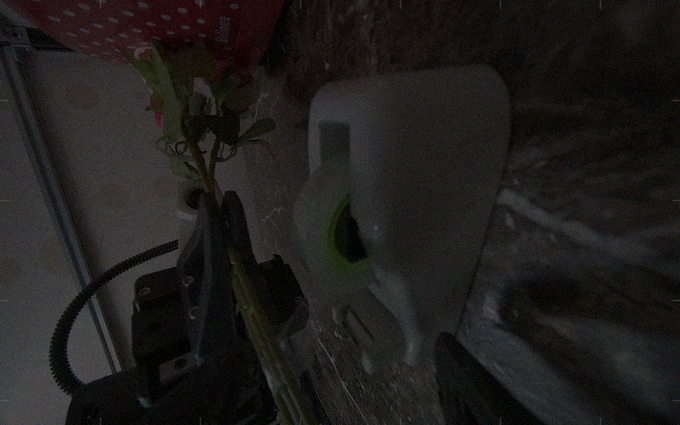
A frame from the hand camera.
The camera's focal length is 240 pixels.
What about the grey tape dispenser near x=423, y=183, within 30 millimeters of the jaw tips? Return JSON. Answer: {"result": false}
